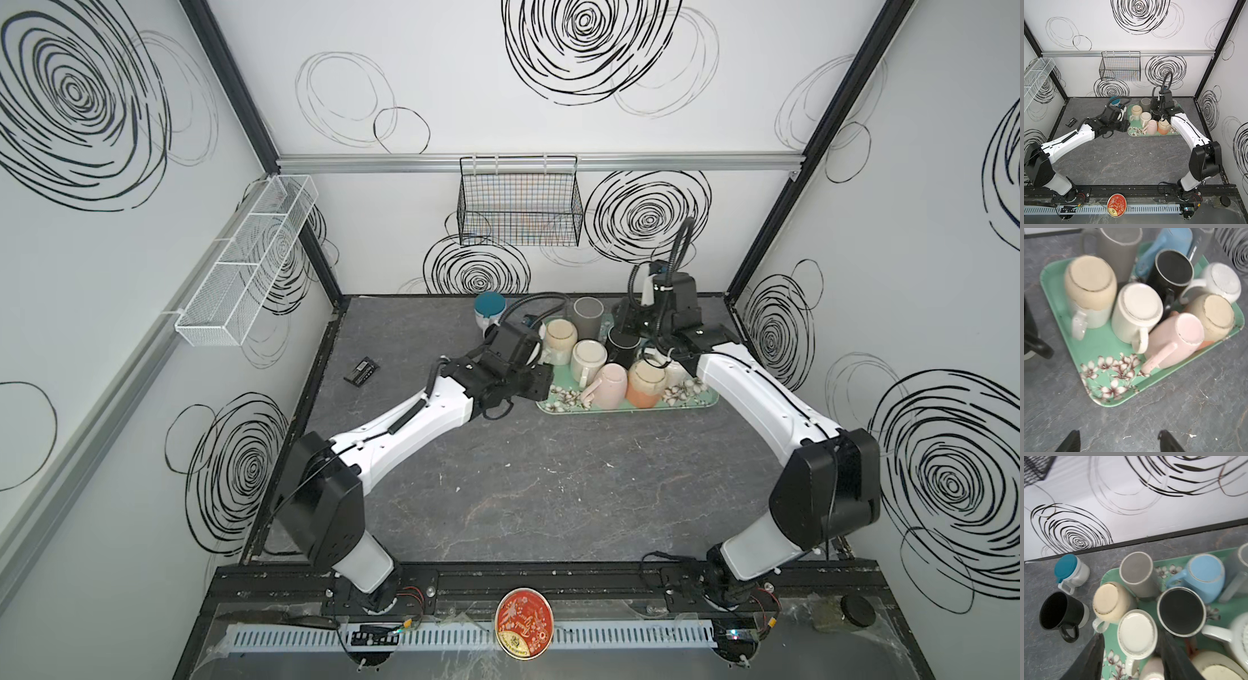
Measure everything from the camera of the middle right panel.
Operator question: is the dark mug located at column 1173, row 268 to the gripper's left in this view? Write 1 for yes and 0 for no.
0

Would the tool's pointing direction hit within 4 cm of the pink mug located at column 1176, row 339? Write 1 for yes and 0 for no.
0

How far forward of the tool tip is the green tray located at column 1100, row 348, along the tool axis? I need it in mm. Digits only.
210

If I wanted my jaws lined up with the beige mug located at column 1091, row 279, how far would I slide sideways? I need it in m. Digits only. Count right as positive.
-0.042

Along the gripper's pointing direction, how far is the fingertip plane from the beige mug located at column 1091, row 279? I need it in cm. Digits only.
19.1

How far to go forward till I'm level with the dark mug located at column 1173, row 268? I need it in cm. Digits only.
24.8

